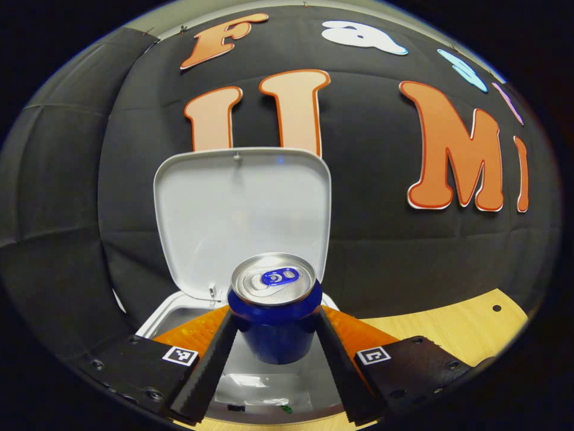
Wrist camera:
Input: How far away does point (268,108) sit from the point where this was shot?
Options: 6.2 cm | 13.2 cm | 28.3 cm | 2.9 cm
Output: 28.3 cm
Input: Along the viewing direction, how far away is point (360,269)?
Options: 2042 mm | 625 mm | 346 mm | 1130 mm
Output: 346 mm
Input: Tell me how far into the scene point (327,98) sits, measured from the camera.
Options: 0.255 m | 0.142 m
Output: 0.255 m
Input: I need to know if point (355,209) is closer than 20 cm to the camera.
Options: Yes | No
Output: No
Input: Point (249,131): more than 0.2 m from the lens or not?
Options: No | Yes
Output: Yes
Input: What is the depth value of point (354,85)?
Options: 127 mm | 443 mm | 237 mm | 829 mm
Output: 237 mm
